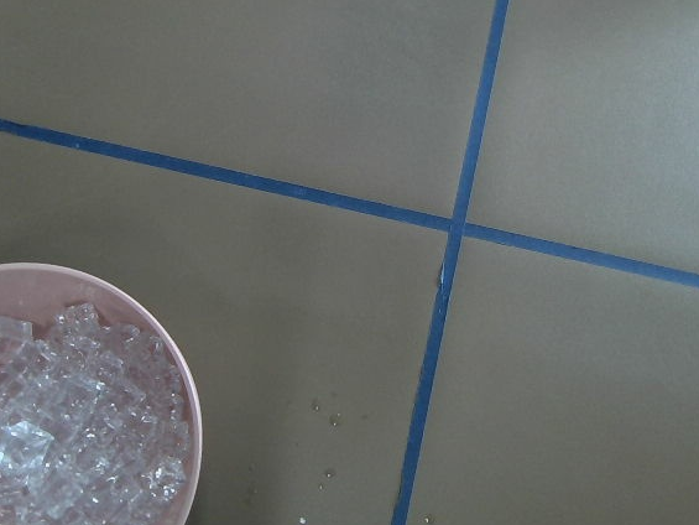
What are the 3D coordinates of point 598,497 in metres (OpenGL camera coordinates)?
(0.180, -0.170, -0.416)

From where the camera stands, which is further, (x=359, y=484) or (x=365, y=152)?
(x=365, y=152)

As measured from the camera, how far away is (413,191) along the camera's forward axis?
0.435m

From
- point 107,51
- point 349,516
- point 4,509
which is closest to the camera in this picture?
point 4,509

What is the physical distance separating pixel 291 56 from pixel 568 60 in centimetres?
22.1

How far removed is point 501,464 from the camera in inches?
16.34

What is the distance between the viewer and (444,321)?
1.393ft

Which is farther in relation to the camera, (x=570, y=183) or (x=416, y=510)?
(x=570, y=183)

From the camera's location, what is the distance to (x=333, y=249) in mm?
426

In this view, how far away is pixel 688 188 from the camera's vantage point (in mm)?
447

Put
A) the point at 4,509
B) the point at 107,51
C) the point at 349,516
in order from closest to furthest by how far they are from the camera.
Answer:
the point at 4,509
the point at 349,516
the point at 107,51

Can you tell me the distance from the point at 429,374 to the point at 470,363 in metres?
0.032

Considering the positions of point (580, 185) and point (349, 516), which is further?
point (580, 185)

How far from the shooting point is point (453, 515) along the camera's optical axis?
40.9 centimetres

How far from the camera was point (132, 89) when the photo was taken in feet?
1.418

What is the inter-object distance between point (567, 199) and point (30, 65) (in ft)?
1.390

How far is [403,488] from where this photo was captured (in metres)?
0.409

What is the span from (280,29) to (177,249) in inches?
7.45

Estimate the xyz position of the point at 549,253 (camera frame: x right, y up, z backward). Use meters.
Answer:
(0.153, 0.007, -0.435)

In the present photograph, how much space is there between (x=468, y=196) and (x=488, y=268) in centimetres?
5.7

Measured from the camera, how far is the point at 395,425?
1.359 feet

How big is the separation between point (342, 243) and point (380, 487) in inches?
6.98

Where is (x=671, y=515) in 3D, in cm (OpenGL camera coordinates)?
(23.4, -18.4, -41.7)
